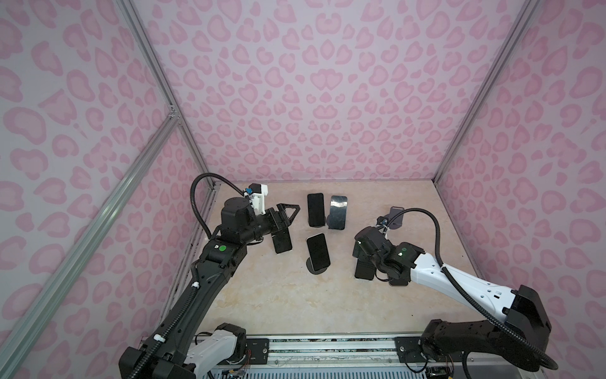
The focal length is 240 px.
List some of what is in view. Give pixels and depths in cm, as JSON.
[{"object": "black phone on round stand", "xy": [317, 245], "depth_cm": 83.7}, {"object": "black phone", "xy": [316, 202], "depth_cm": 99.5}]
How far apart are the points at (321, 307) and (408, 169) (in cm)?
81.2
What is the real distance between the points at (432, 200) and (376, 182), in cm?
28.2
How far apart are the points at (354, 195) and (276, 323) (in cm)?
66.6
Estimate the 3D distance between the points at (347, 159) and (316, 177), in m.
0.187
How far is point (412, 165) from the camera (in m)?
1.206
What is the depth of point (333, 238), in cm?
102.2
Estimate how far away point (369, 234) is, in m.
0.610
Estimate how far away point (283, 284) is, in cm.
89.0
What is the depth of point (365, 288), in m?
0.881
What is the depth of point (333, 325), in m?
0.803
